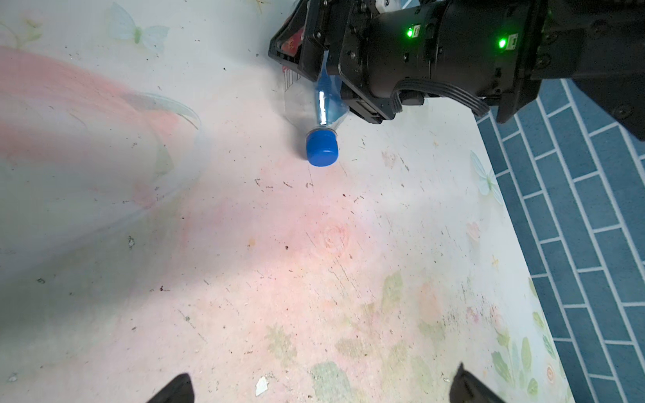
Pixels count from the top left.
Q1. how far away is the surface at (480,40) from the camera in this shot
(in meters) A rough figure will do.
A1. 0.16 meters

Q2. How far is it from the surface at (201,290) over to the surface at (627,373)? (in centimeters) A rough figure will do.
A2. 72 centimeters

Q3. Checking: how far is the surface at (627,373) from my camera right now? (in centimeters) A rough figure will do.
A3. 44 centimeters

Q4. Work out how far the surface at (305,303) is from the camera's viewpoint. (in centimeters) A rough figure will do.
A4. 23 centimeters

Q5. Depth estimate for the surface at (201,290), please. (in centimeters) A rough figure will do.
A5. 19 centimeters

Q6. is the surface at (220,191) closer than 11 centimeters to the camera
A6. No

